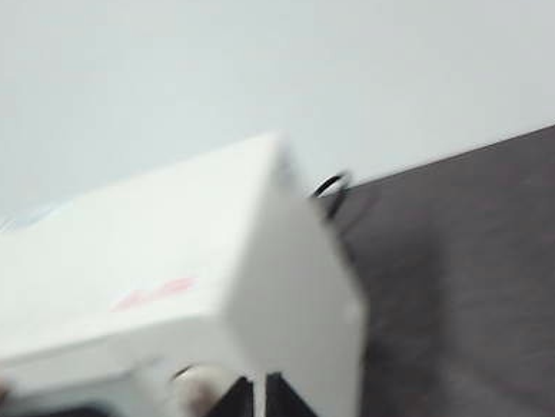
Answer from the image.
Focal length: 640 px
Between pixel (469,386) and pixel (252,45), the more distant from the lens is pixel (252,45).
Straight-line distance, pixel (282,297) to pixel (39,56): 514 millimetres.
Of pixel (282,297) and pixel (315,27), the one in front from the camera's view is pixel (282,297).
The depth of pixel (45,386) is 347 millimetres.
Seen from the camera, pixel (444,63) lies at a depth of 711 millimetres.
